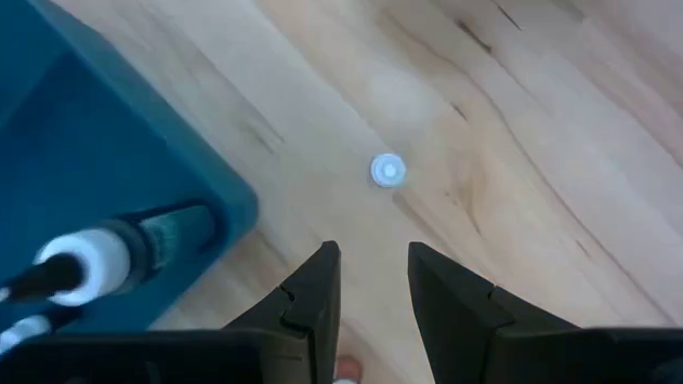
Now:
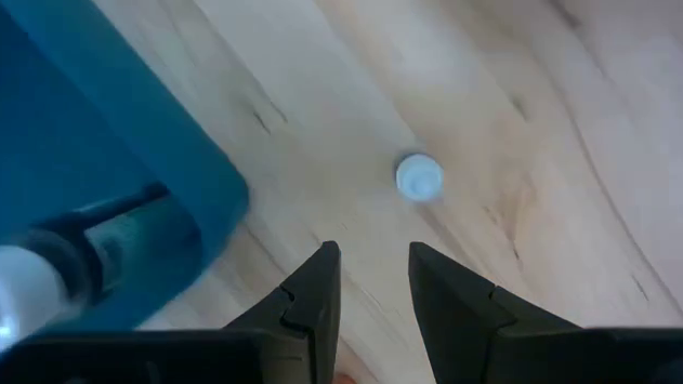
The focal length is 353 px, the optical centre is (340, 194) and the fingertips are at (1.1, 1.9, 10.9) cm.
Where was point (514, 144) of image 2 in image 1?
[461, 140]
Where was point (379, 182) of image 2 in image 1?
[358, 180]
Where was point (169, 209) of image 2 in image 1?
[197, 217]
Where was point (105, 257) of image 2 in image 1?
[156, 244]
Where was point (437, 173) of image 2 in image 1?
[403, 168]
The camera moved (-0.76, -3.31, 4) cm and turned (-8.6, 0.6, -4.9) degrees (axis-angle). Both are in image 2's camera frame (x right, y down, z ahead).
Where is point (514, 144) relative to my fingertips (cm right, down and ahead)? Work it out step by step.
Same point in image 1: (461, 140)
Lens distortion: small
With the camera's turn undone = (461, 140) rotated by (8.6, -0.6, 4.9) degrees = (467, 95)
Parallax in y = 95 - 144 = -49 px
Pixels from centre = 95 - 194 = -99 px
Depth = (focal length × move down - pixels from centre × move ahead) / parallax = (353 × (-3.31) - (-99) × 4) / (-49) = (-1168.43 - (-396)) / (-49) = -772.43 / (-49) = 15.8 cm
Right of the camera = (x - centre x) × depth / focal length = (514 - 340) × 15.8 / 353 = 7.8 cm
Down from the camera = (y - centre y) × depth / focal length = (144 - 194) × 15.8 / 353 = -2.2 cm
From the fingertips = (right, down, depth) - fingertips = (7.8, -2.2, 15.8) - (1.1, 1.9, 10.9) = (6.7, -4.1, 4.9) cm
If I closed now, would that point be between the fingertips? no
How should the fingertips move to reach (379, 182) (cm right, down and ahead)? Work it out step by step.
Same point in image 1: (358, 180)
Lens distortion: small
With the camera's turn undone = (358, 180) rotated by (8.6, -0.6, 4.9) degrees = (358, 128)
Parallax in y = 128 - 182 = -54 px
Pixels from centre = 128 - 194 = -66 px
Depth = (focal length × move down - pixels from centre × move ahead) / parallax = (353 × (-3.31) - (-66) × 4) / (-54) = (-1168.43 - (-264)) / (-54) = -904.43 / (-54) = 16.7 cm
Right of the camera = (x - centre x) × depth / focal length = (379 - 340) × 16.7 / 353 = 1.8 cm
Down from the camera = (y - centre y) × depth / focal length = (182 - 194) × 16.7 / 353 = -0.6 cm
From the fingertips = (right, down, depth) - fingertips = (1.8, -0.6, 16.7) - (1.1, 1.9, 10.9) = (0.7, -2.5, 5.8) cm
If I closed now, would that point be between the fingertips? no
